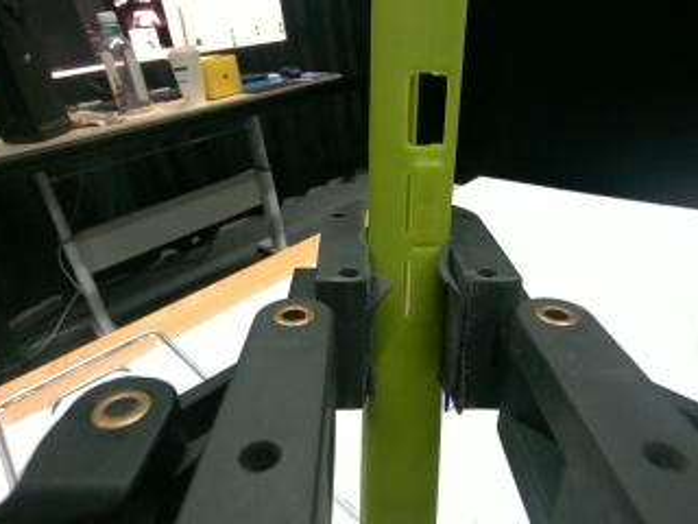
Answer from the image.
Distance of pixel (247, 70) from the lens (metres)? ~2.100 metres.
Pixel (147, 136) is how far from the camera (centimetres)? ~109.3 centimetres.
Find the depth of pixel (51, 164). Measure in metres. ~0.975 metres.
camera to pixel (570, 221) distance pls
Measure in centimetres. ~54.4 centimetres.
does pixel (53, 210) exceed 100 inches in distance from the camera No.
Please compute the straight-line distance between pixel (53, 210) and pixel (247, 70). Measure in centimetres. ~106.1 centimetres.
